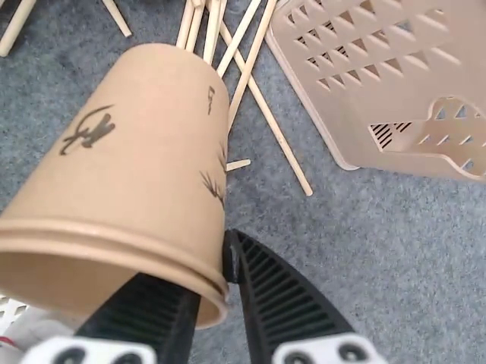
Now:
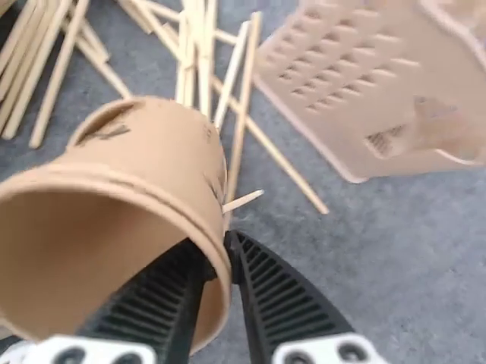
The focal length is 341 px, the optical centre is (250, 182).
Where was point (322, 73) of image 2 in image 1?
[346, 45]
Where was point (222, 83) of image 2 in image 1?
[232, 33]
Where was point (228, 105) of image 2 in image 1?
[234, 59]
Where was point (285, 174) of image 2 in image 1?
[278, 146]
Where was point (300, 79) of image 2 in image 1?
[319, 47]
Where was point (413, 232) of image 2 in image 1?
[390, 227]
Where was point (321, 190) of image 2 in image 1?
[310, 171]
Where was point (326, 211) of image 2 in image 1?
[311, 193]
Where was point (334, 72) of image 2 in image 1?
[359, 48]
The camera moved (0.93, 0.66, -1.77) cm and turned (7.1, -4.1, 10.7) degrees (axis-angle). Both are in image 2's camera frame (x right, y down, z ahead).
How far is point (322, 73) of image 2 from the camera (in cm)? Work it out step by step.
Match in image 1: (346, 45)
Lens distortion: small
With the camera's turn undone = (346, 45) rotated by (-7.1, 4.1, -10.7) degrees = (345, 73)
Parallax in x = 345 - 322 = 23 px
Pixels from centre = 345 - 250 = 95 px
Depth = (focal length · move right - pixels from centre · move ahead) / parallax = (341 · 0.93 - 95 · (-1.77)) / 23 = (317.13 - (-168.15)) / 23 = 485.28 / 23 = 21.1 cm
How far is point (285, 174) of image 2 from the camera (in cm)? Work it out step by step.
Match in image 1: (278, 146)
Lens distortion: small
With the camera's turn undone = (278, 146) rotated by (-7.1, 4.1, -10.7) degrees = (299, 181)
Parallax in x = 299 - 285 = 14 px
Pixels from centre = 299 - 250 = 49 px
Depth = (focal length · move right - pixels from centre · move ahead) / parallax = (341 · 0.93 - 49 · (-1.77)) / 14 = (317.13 - (-86.73)) / 14 = 403.86 / 14 = 28.8 cm
